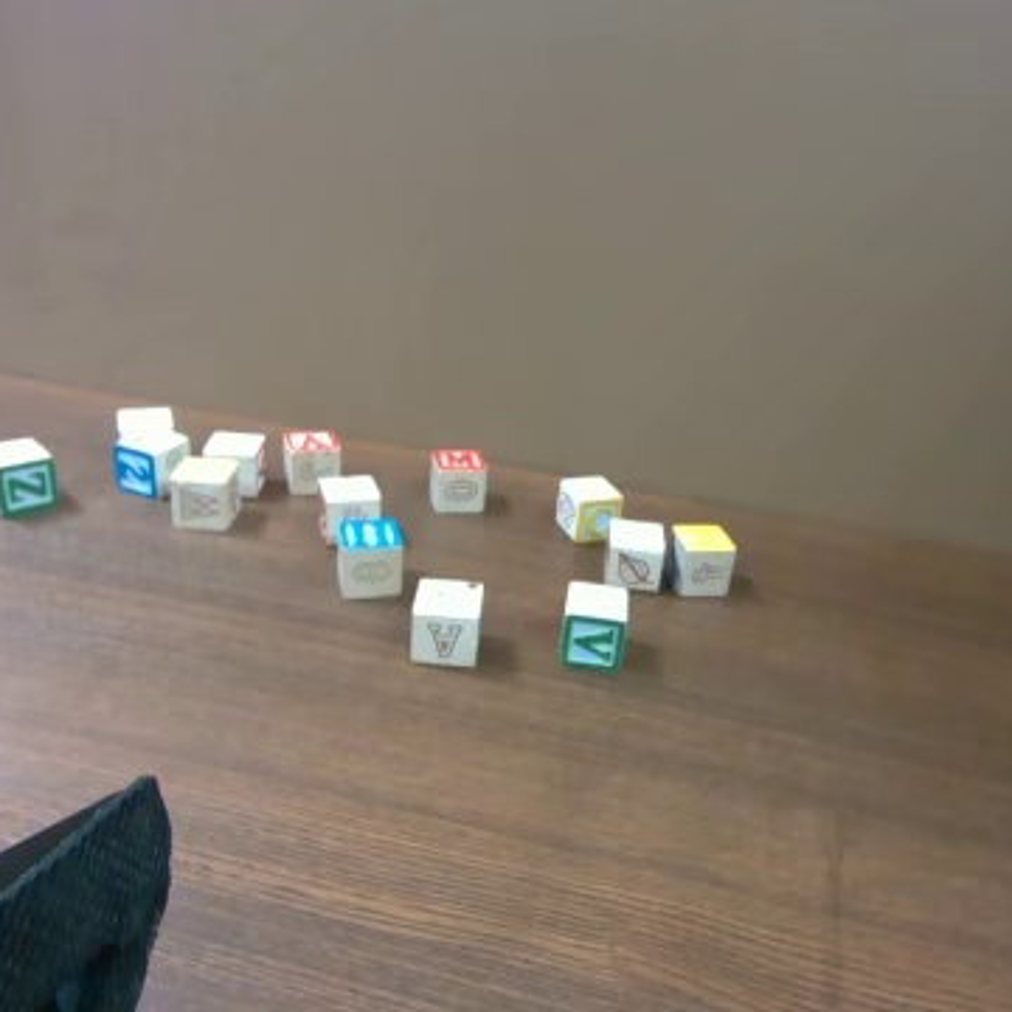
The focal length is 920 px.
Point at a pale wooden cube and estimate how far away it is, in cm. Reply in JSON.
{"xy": [203, 479], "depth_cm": 50.5}
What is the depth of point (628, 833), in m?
0.35
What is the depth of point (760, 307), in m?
0.59
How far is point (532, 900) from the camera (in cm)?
31.8
